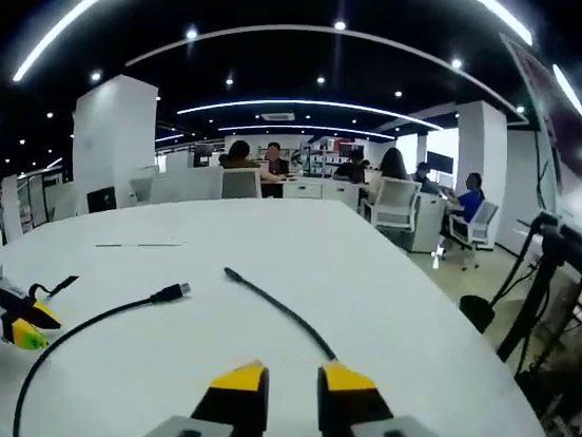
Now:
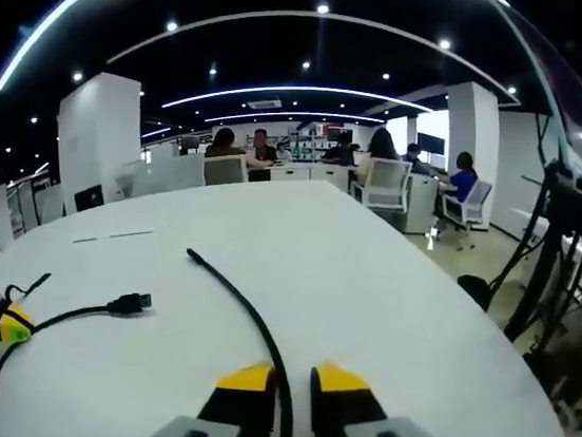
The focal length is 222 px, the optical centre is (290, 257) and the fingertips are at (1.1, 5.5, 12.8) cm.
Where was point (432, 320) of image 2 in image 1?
[435, 335]
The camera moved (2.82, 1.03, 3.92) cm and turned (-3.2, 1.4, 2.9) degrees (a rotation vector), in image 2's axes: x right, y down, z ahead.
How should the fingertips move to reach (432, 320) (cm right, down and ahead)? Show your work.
Same point in image 1: (435, 335)
Lens distortion: too large to triangulate
Depth by eye ≈ 15.8 cm
Right of the camera ≈ 12.3 cm
Down from the camera ≈ 5.4 cm
From the fingertips = (right, down, depth) - fingertips = (12.3, 5.4, 15.8) - (1.1, 5.5, 12.8) = (11.2, -0.1, 3.0) cm
Between the fingers? no
